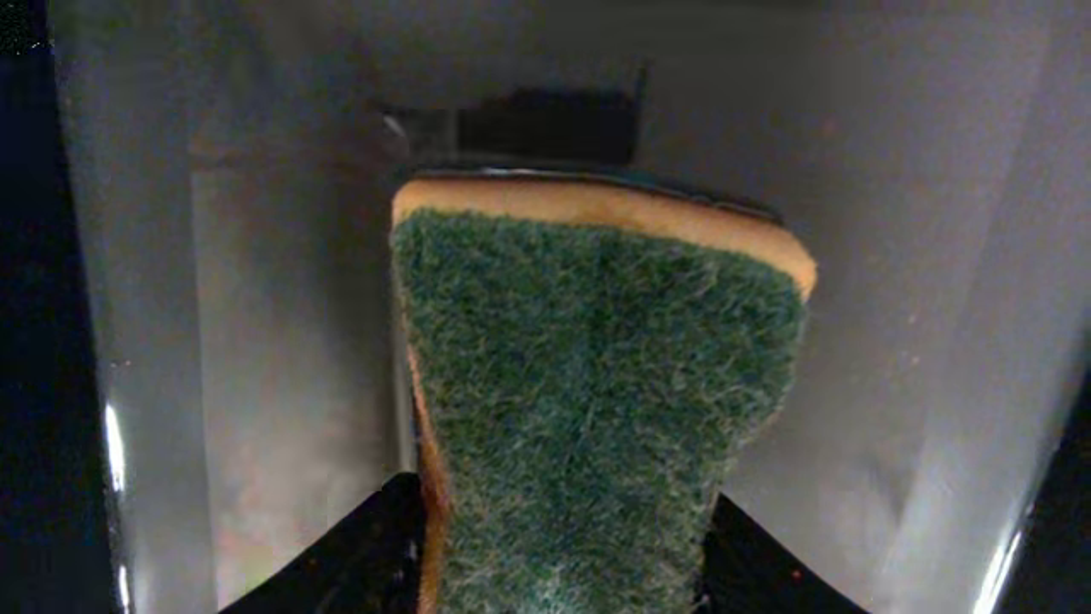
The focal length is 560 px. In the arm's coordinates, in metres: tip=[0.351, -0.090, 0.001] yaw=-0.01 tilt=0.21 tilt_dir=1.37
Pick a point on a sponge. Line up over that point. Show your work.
Sponge: at (604, 299)
Going straight down, the gripper lands at: (547, 503)
Offset right in the picture ~ 0.006 m
Offset up in the picture ~ 0.040 m
Picture right, in the arm's axes = (cos(yaw), sin(yaw)) = (cos(-0.01), sin(-0.01)) = (1.000, -0.010)
Picture up, in the arm's axes = (-sin(yaw), cos(yaw)) = (0.010, 1.000)
Move = offset right * picture right + offset up * picture up = 0.006 * (1.000, -0.010) + 0.040 * (0.010, 1.000) = (0.006, 0.040) m
Goal = tip + move = (0.351, -0.090) + (0.006, 0.040) = (0.357, -0.050) m
Length of the move = sqrt(0.006**2 + 0.040**2) = 0.040 m
Lined up to begin with (within 0.02 m)? 0.040 >= 0.02, so no
